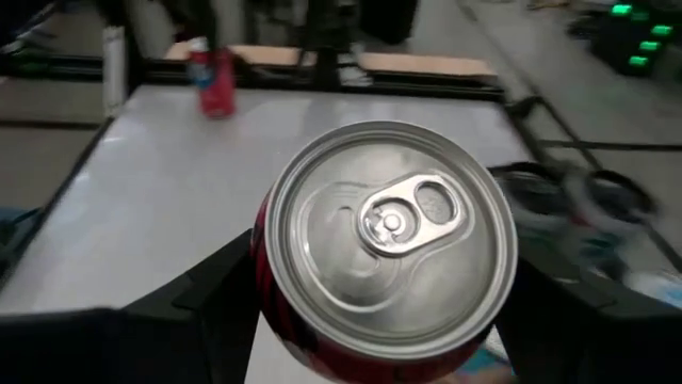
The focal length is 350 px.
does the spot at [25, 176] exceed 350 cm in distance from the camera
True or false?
false
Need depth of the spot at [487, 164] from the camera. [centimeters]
The spot at [487, 164] sits about 59.1 cm away.
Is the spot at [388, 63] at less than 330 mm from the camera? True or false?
false
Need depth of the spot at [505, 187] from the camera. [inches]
It's roughly 10.5 in from the lens.
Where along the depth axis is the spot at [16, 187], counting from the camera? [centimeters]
I'd say 152.1 cm.
